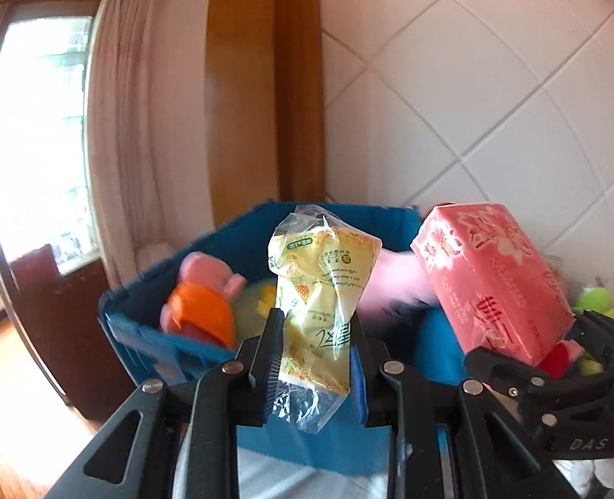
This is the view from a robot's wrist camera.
How far is the spot at [383, 270] to the spot at [354, 458], in inches? A rough figure will do. 10
The spot at [410, 375] is how far from the camera, in inches? A rough figure will do. 3
What is the distance between the camera and the spot at [383, 270], in inches? A rough figure will do. 11
I'd like the distance from the camera to the spot at [294, 418]. (Unit: inches) A rough figure will do. 5
